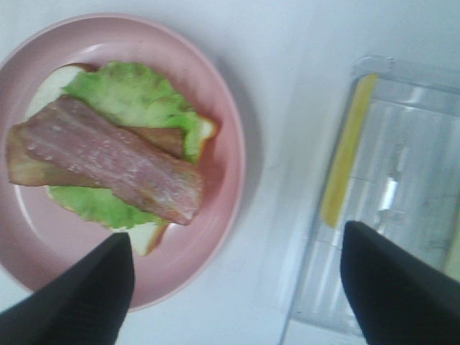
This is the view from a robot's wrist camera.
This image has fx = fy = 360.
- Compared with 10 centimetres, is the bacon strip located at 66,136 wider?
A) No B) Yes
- A)
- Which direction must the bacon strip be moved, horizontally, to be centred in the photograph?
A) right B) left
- A)
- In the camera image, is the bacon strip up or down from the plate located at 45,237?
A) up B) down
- A)
